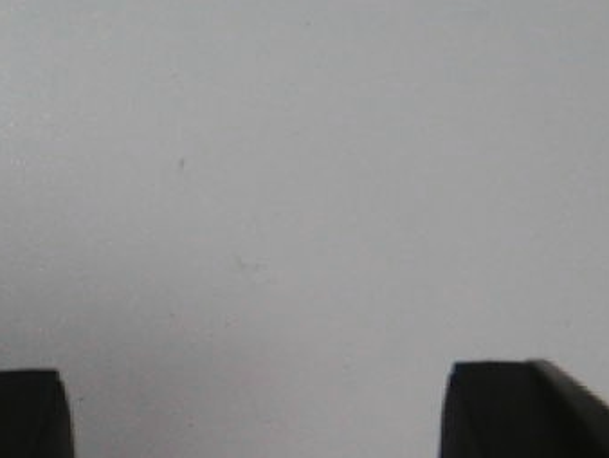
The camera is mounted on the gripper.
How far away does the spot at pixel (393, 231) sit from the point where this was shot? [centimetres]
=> Close to 43.1 centimetres.
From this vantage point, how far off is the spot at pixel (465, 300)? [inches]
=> It's roughly 16.7 inches from the lens.
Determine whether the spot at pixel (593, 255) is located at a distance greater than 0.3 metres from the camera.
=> yes
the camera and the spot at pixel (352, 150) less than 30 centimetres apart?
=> no
